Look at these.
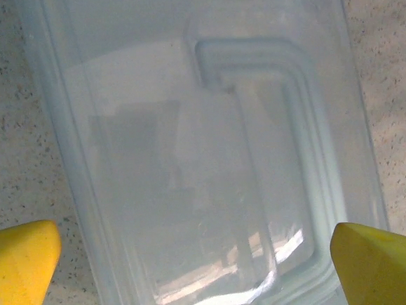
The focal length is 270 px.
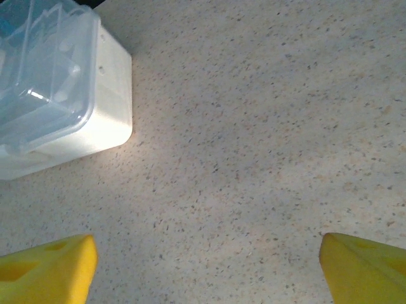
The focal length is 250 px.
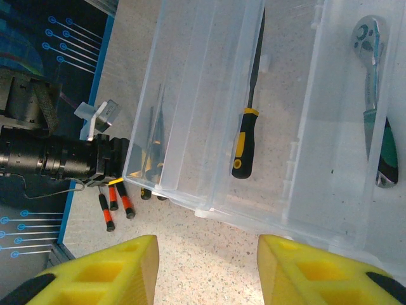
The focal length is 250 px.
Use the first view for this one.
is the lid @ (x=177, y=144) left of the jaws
yes

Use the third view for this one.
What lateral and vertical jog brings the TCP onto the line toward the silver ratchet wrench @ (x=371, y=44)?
right 14.6 centimeters and up 6.3 centimeters

